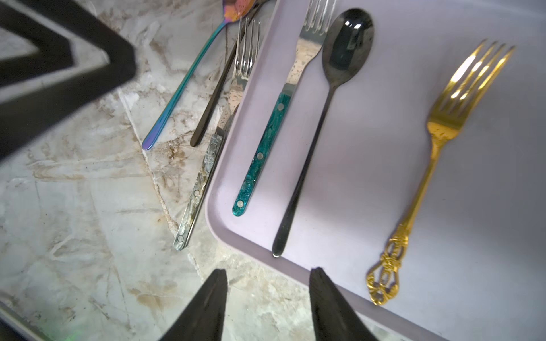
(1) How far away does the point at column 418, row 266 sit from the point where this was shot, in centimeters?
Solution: 15.9 cm
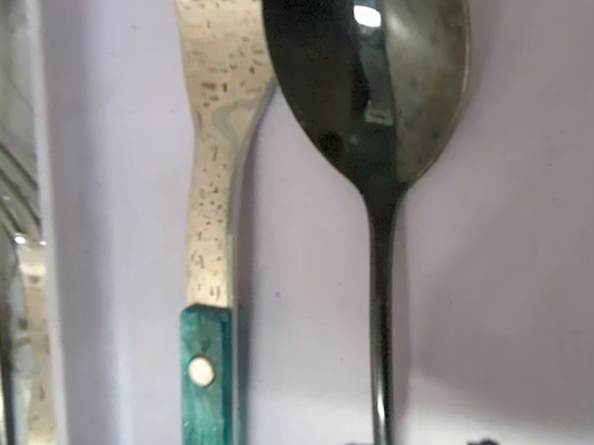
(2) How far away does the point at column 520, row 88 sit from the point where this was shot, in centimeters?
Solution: 9.3 cm
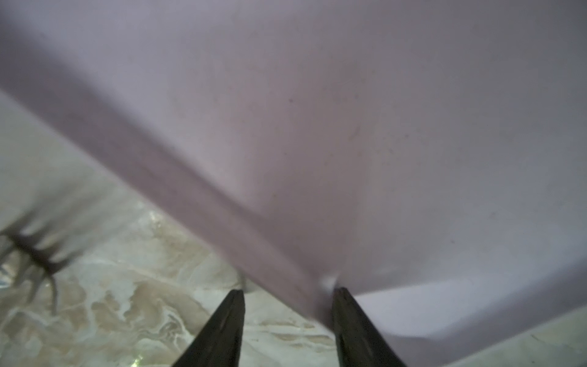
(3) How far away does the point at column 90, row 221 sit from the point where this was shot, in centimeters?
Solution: 7.9 cm
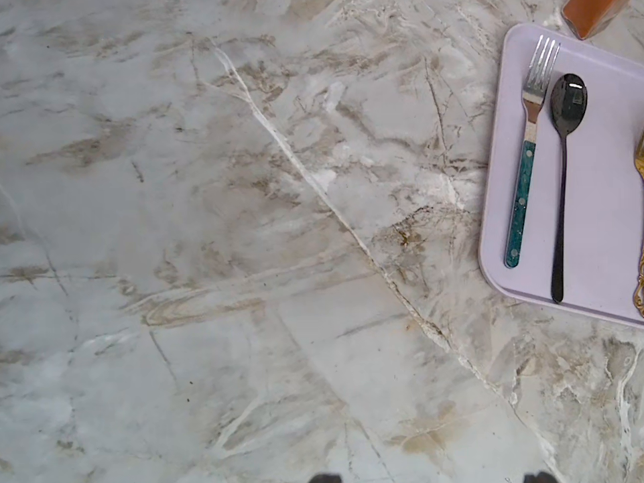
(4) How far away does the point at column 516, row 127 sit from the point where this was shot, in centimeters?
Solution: 39.2 cm
